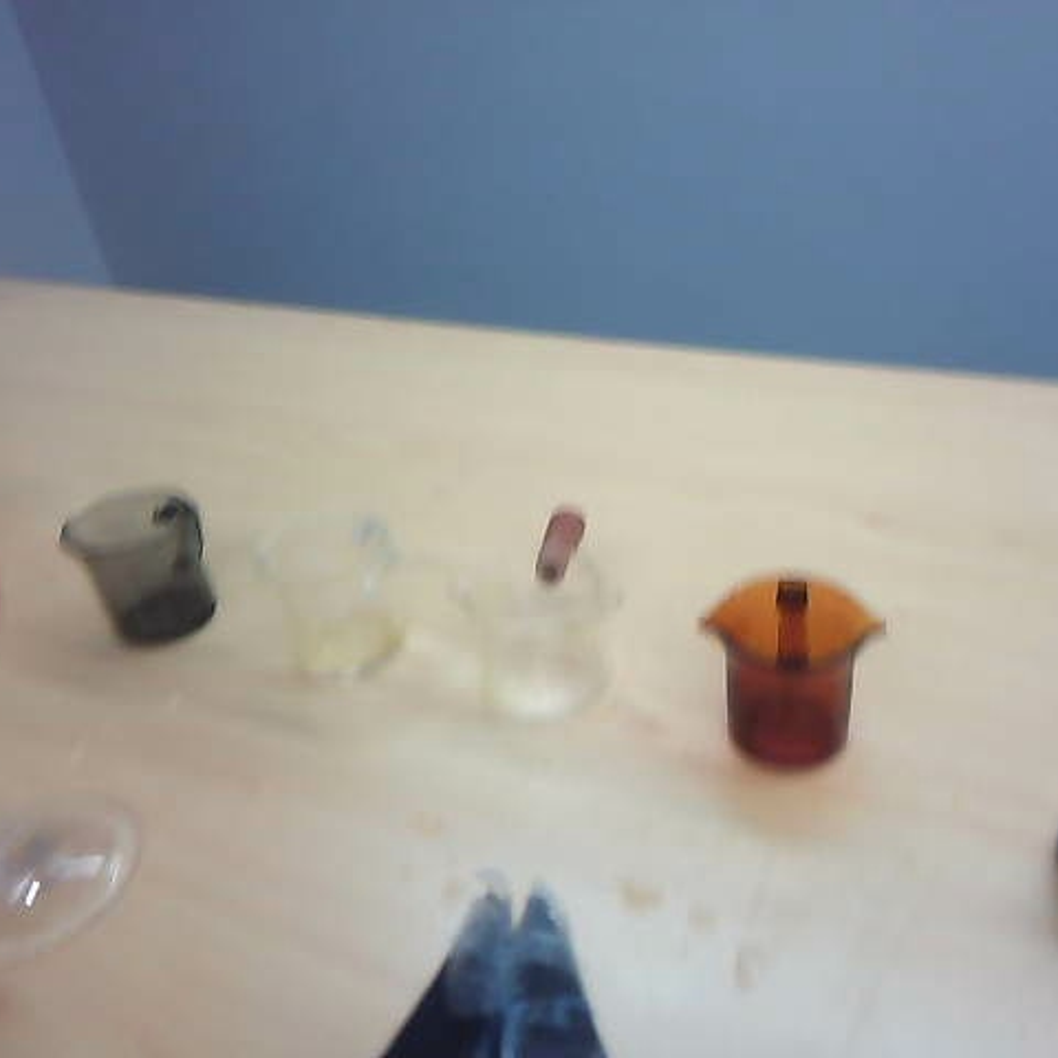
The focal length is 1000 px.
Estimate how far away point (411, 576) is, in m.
0.538
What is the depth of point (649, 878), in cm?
36.9
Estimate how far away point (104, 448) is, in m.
0.690
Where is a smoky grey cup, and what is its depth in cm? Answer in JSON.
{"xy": [146, 569], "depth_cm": 47.8}
